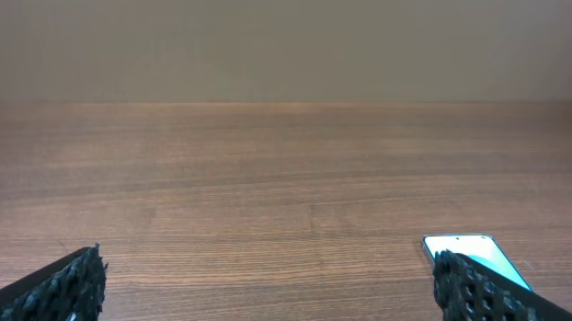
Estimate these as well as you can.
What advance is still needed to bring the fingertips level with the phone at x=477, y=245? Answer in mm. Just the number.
185
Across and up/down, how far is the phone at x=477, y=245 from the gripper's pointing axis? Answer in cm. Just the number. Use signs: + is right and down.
+18.9, +16.2
